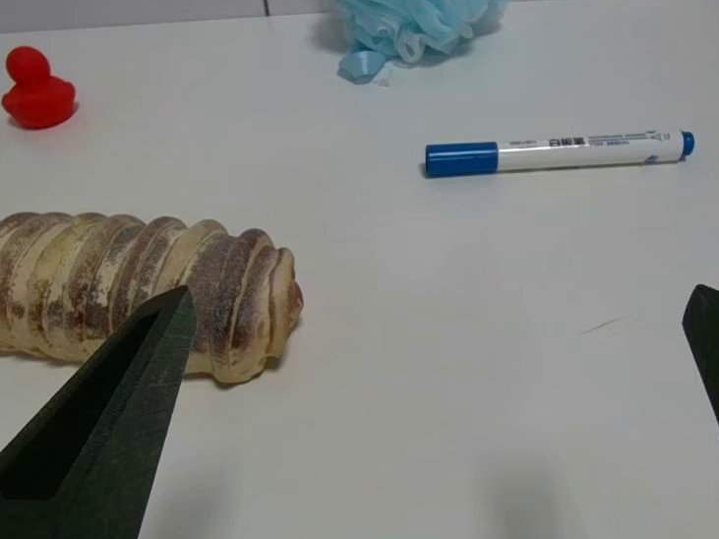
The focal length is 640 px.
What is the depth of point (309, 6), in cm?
57.1
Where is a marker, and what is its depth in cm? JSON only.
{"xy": [655, 146], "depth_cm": 35.2}
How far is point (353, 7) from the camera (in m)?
0.449
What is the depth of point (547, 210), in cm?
33.0
